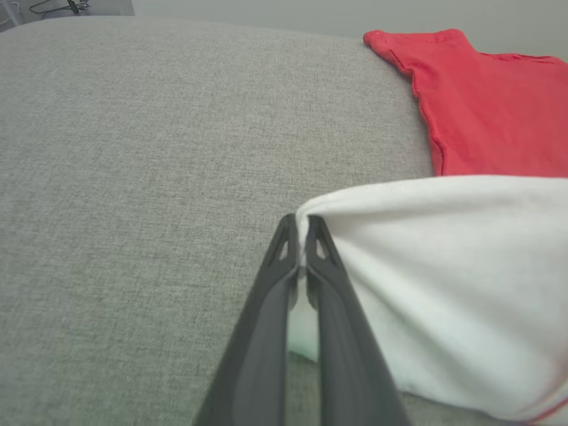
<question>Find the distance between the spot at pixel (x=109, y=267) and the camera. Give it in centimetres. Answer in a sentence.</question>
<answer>The distance from the camera to the spot at pixel (x=109, y=267) is 12.2 centimetres.</answer>
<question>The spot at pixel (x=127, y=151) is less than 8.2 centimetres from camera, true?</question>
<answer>No.</answer>
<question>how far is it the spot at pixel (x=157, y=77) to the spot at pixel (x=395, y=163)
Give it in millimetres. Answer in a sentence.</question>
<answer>The distance from the spot at pixel (x=157, y=77) to the spot at pixel (x=395, y=163) is 176 millimetres.</answer>
